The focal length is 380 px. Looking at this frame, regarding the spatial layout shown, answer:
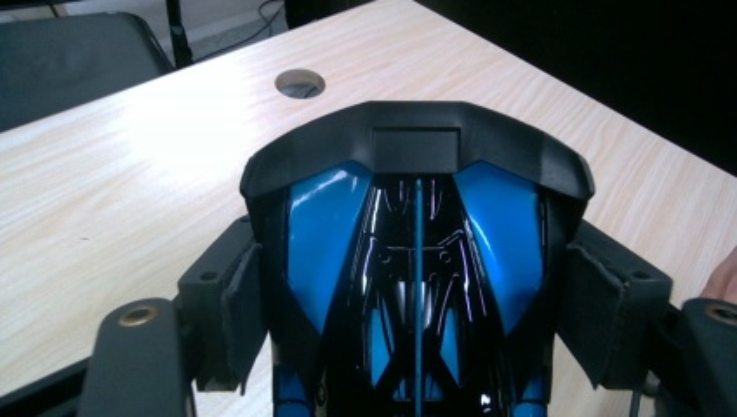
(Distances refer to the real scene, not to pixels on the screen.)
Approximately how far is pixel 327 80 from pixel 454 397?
357mm

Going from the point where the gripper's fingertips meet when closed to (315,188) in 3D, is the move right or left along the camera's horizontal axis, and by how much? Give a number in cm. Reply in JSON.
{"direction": "left", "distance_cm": 2.0}

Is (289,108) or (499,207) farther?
(289,108)

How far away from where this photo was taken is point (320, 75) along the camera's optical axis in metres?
0.386

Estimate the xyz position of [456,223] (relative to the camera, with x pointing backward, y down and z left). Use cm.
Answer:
(-7.1, 0.3, -1.6)

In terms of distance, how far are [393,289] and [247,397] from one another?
0.176 meters

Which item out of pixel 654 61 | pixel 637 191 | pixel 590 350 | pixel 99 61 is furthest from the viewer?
pixel 99 61

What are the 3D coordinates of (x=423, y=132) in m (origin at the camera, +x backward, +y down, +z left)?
(-0.071, -0.014, -0.010)

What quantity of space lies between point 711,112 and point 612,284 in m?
0.619

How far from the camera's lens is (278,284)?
7.6cm

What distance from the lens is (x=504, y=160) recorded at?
2.76 inches

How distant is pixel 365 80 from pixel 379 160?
1.125 feet

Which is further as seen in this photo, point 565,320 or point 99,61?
point 99,61

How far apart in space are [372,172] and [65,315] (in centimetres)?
24.0

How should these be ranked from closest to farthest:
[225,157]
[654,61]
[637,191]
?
[225,157] < [637,191] < [654,61]

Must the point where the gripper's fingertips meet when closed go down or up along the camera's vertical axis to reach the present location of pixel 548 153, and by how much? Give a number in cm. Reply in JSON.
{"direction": "up", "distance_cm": 1.8}

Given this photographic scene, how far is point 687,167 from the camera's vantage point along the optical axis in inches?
14.70

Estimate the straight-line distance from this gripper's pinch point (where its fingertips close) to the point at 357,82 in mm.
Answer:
307

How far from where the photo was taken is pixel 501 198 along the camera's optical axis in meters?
0.071

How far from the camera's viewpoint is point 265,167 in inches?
2.85

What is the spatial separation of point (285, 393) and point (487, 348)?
0.041 m

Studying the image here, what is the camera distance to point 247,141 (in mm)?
319

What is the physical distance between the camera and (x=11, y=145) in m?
0.287

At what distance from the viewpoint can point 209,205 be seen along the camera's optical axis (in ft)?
0.905

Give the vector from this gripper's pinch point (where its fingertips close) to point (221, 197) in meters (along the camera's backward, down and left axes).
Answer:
(-0.168, -0.016, 0.120)

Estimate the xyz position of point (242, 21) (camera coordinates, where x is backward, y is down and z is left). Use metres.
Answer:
(-1.594, -0.796, 0.537)
